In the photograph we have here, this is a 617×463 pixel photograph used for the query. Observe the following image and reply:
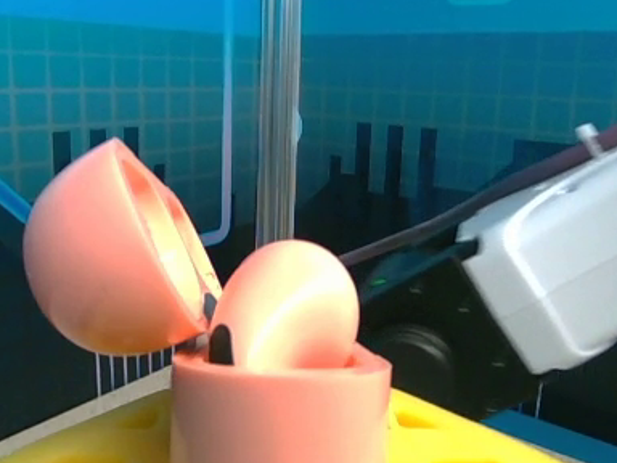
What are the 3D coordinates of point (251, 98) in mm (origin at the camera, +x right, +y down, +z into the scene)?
(-75, -173, 808)

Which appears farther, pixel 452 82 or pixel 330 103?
pixel 330 103

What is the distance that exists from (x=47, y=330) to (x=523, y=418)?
0.515m

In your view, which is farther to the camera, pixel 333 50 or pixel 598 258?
pixel 333 50

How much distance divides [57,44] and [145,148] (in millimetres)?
151

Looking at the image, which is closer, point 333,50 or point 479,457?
point 479,457

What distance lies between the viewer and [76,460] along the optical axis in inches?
2.89

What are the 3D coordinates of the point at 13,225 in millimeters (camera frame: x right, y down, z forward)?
(-279, -5, 574)

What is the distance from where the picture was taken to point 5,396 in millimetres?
596

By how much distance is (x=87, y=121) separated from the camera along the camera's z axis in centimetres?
61.9

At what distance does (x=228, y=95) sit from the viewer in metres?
0.775

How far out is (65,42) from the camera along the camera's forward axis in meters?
0.584

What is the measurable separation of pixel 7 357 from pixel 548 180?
53.6 centimetres

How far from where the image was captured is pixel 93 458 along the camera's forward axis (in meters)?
0.073

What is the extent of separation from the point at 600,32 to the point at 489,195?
43.7 cm

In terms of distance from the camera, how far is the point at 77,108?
0.608 m

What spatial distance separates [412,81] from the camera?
725 mm

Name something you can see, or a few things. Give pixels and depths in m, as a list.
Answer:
- pink charging case [277, 455]: 0.057 m
